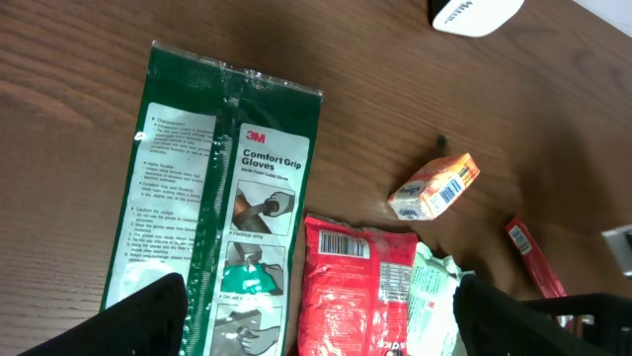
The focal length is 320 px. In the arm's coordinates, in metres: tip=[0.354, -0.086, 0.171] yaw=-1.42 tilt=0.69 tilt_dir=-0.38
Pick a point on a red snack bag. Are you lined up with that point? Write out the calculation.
Red snack bag: pixel (356, 283)
Spot straight below the gripper: (233, 247)
Offset right in the image ≈ 0.097 m
Offset up in the image ≈ -0.030 m
Image right, in the arm's axes = (cos(yaw), sin(yaw)) = (cos(-1.42), sin(-1.42)) = (0.150, -0.989)
Image up, in the arm's axes = (-sin(yaw), cos(yaw)) = (0.989, 0.150)
Move = offset right × image right + offset up × image up = 0.097 × (0.150, -0.989) + (-0.030) × (0.989, 0.150) = (-0.015, -0.100) m
New position = tip + move = (0.354, -0.086) + (-0.015, -0.100) = (0.339, -0.186) m
Distance to move = √((-0.015)² + (-0.100)²) = 0.101 m
Lined up (within 0.02 m)? 0.101 ≥ 0.02, so no
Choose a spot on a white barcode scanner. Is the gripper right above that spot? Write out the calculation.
White barcode scanner: pixel (470, 18)
Spot straight below the gripper: (233, 247)
Offset right in the image ≈ 0.230 m
Offset up in the image ≈ 0.233 m
Image right, in the arm's axes = (cos(yaw), sin(yaw)) = (cos(-1.42), sin(-1.42)) = (0.150, -0.989)
Image up, in the arm's axes = (-sin(yaw), cos(yaw)) = (0.989, 0.150)
Move = offset right × image right + offset up × image up = 0.230 × (0.150, -0.989) + 0.233 × (0.989, 0.150) = (0.265, -0.193) m
New position = tip + move = (0.354, -0.086) + (0.265, -0.193) = (0.619, -0.279) m
Distance to move = √(0.265² + (-0.193)²) = 0.328 m
Lined up (within 0.02 m)? 0.328 ≥ 0.02, so no
